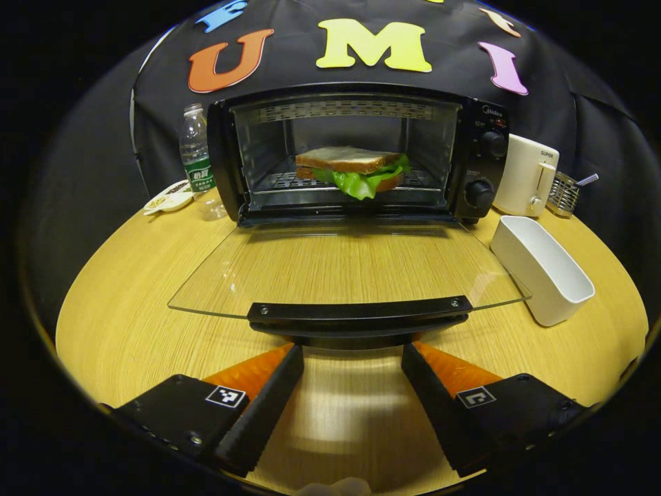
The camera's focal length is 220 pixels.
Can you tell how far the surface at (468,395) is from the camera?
~5.6 cm
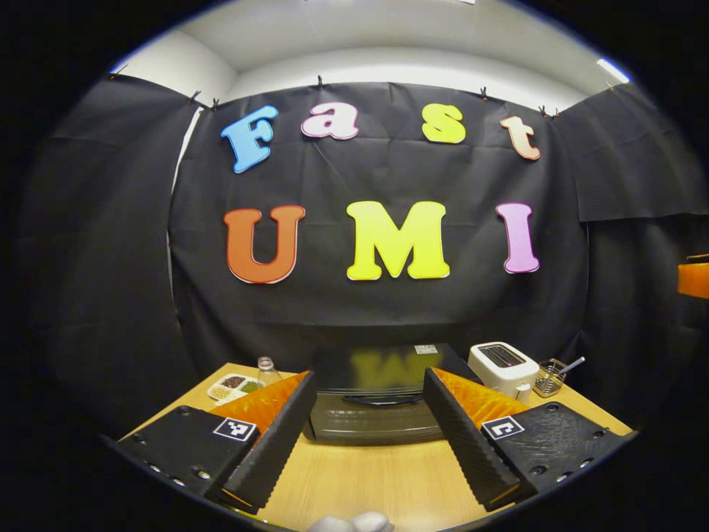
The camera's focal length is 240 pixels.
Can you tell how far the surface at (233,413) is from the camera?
~7.9 cm
